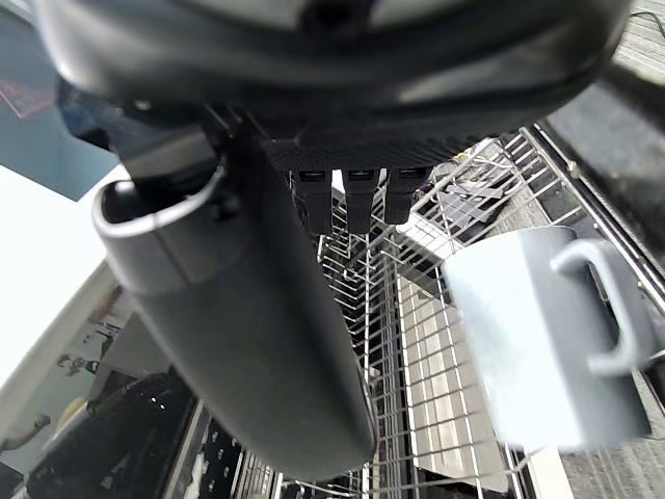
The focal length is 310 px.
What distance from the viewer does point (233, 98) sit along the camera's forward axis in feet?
0.157

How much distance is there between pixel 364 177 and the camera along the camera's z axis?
127 mm

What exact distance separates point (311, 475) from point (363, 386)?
0.088 feet

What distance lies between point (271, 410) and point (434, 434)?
1.319 ft

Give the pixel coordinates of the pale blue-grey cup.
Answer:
(551, 343)

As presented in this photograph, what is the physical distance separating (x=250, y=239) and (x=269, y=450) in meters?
0.054

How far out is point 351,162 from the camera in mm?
83

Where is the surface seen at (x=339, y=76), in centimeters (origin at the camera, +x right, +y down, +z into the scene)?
(0.0, -2.6, 4.6)

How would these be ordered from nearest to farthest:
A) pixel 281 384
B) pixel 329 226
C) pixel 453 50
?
pixel 453 50 < pixel 281 384 < pixel 329 226

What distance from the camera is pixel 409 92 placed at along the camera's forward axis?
0.048 metres

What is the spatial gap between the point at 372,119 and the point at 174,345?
5.5 centimetres

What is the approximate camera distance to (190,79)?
0.147 feet

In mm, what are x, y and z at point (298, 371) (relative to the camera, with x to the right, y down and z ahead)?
(-8, 25, 67)

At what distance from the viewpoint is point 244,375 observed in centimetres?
6.4

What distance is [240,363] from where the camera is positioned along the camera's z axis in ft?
0.203

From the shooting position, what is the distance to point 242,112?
5.1 cm

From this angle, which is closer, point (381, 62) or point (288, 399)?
point (381, 62)
